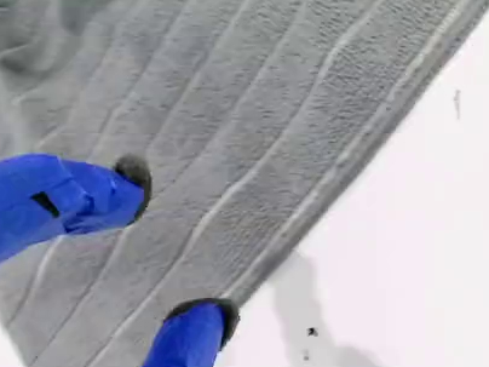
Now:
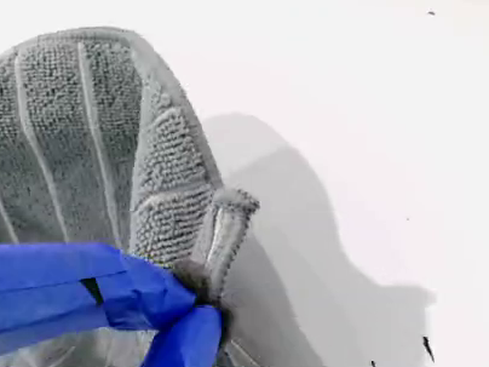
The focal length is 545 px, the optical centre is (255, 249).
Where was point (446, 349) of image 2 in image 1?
[486, 103]
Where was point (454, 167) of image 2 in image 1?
out of view
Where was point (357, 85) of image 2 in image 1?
out of view
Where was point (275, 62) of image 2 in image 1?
out of view
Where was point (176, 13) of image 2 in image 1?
out of view
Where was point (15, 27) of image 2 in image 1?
out of view
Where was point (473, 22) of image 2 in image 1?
out of view
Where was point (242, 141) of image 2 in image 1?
out of view
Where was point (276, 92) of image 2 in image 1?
out of view
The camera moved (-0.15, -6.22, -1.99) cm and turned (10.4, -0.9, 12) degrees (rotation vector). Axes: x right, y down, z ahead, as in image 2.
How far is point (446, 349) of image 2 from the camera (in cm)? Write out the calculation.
In image 1: (486, 103)
Lens distortion: small
Corrected for the turn = (486, 103) rotated by (-10.4, 0.9, -12) degrees = (463, 160)
Disparity in y = 160 - 349 = -189 px
Pixels from centre = 160 - 249 = -89 px
Depth = (focal length * move down - pixels from centre * move ahead) / disparity = (545 * (-6.22) - (-89) * (-1.99)) / (-189) = (-3389.9 - 177.11) / (-189) = -3567.01 / (-189) = 18.9 cm
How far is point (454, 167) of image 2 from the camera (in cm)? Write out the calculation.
In image 1: out of view, so can't triangulate
Estimated depth: about 19.4 cm
